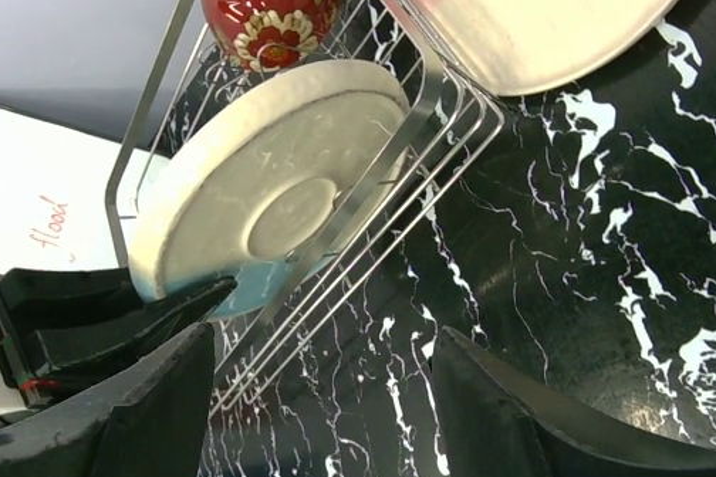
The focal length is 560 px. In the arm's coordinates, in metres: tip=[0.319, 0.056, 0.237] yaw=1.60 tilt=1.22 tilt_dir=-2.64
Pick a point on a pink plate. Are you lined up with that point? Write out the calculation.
Pink plate: pixel (537, 0)
Where the gripper would land, going straight down: (660, 332)
Offset right in the picture ≈ -0.049 m
Offset up in the picture ≈ 0.205 m
Picture right, in the arm's axes = (cos(yaw), sin(yaw)) = (cos(1.60), sin(1.60)) = (-0.029, 1.000)
Picture up, in the arm's axes = (-sin(yaw), cos(yaw)) = (-1.000, -0.029)
Move = offset right × picture right + offset up × picture up = -0.049 × (-0.029, 1.000) + 0.205 × (-1.000, -0.029) = (-0.204, -0.055) m
Target = tip + move = (0.319, 0.056) + (-0.204, -0.055) = (0.115, 0.001) m
Length of the move = √((-0.204)² + (-0.055)²) = 0.211 m
Lined up (within 0.02 m)? 0.211 ≥ 0.02, so no
